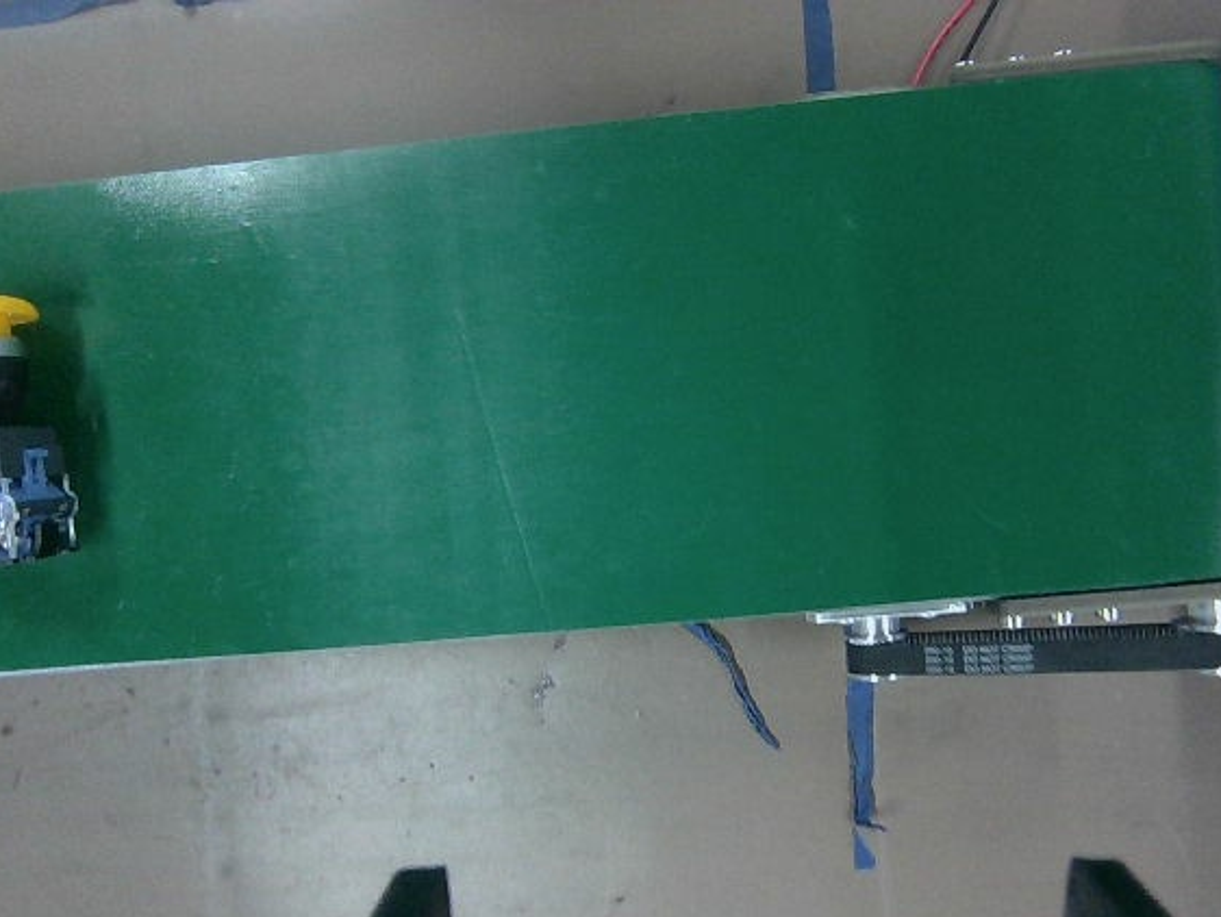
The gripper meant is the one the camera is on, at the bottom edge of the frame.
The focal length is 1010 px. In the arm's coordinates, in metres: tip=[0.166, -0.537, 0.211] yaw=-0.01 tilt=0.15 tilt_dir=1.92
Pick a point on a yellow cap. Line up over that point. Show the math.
Yellow cap: at (1, 313)
Where the gripper would land: (745, 695)
Gap right in the image ≈ -0.218 m
Gap up in the image ≈ 0.128 m
Image right, in the arm's axes = (cos(yaw), sin(yaw)) = (cos(-0.01), sin(-0.01)) = (1.000, -0.010)
Image up, in the arm's axes = (-sin(yaw), cos(yaw)) = (0.010, 1.000)
Move = gap right * image right + gap up * image up = -0.218 * (1.000, -0.010) + 0.128 * (0.010, 1.000) = (-0.217, 0.130) m
Goal = tip + move = (0.166, -0.537) + (-0.217, 0.130) = (-0.051, -0.407) m
Length of the move = sqrt((-0.217)^2 + 0.130^2) = 0.253 m
Lined up before the move (within 0.02 m)? 0.253 >= 0.02, so no
